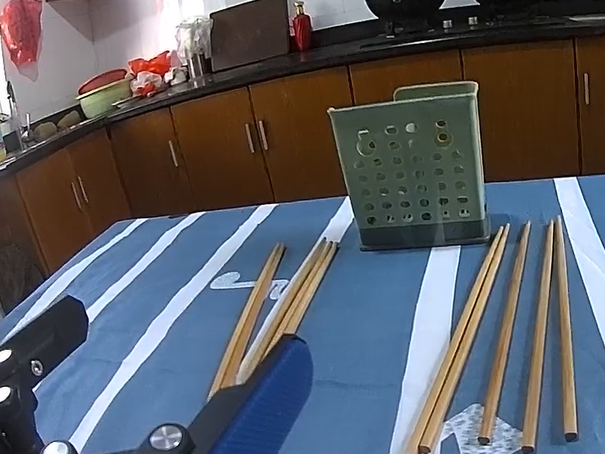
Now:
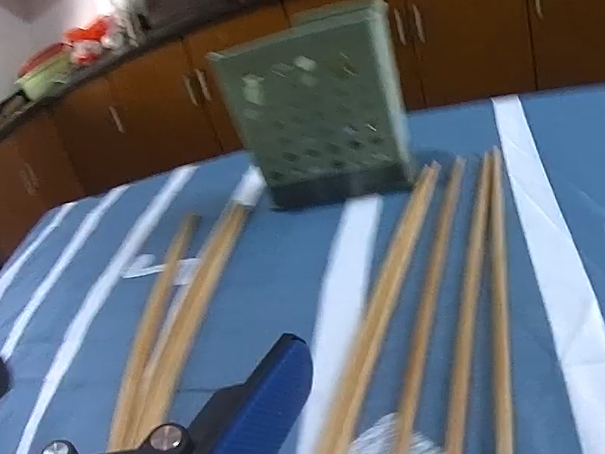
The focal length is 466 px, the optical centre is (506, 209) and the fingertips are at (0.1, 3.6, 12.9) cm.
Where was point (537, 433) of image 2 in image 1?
[595, 423]
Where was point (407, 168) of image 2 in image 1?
[484, 227]
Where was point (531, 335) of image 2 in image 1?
[590, 354]
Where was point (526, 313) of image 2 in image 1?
[586, 338]
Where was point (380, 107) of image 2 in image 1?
[469, 173]
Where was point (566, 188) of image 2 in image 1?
out of view
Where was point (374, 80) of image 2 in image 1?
[467, 149]
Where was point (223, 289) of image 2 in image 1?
[315, 307]
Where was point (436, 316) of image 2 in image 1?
[513, 336]
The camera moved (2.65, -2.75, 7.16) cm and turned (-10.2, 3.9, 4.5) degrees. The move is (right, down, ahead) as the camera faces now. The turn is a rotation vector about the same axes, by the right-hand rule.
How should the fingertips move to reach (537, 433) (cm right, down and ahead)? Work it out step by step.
Same point in image 1: (595, 423)
Lens distortion: noticeable, but triangulation still works here
Corrected for the turn = (595, 423) rotated by (10.2, -3.9, -4.5) degrees = (570, 322)
Disparity in y = 322 - 433 = -111 px
Pixels from centre = 322 - 209 = 113 px
Depth = (focal length × move down - pixels from centre × move ahead) / disparity = (466 × (-2.75) - 113 × 7.16) / (-111) = (-1281.5 - 809.08) / (-111) = -2090.58 / (-111) = 18.8 cm
Right of the camera ≈ 1.4 cm
Down from the camera ≈ 9.9 cm
Offset = (right, down, depth) - fingertips = (1.4, 9.9, 18.8) - (0.1, 3.6, 12.9) = (1.3, 6.3, 5.9) cm
Would closing now pinch that exact spot? no
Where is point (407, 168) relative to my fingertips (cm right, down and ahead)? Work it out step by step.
Same point in image 1: (484, 227)
Lens distortion: small
Corrected for the turn = (484, 227) rotated by (10.2, -3.9, -4.5) degrees = (450, 147)
Disparity in x = 450 - 407 = 43 px
Pixels from centre = 450 - 506 = -56 px
Depth = (focal length × move right - pixels from centre × move ahead) / disparity = (466 × 2.65 - (-56) × 7.16) / 43 = (1234.9 - (-400.96)) / 43 = 1635.86 / 43 = 38.0 cm
Right of the camera ≈ -8.2 cm
Down from the camera ≈ -3.4 cm
Offset = (right, down, depth) - fingertips = (-8.2, -3.4, 38.0) - (0.1, 3.6, 12.9) = (-8.3, -7.0, 25.1) cm
Would closing now pinch that exact spot? no
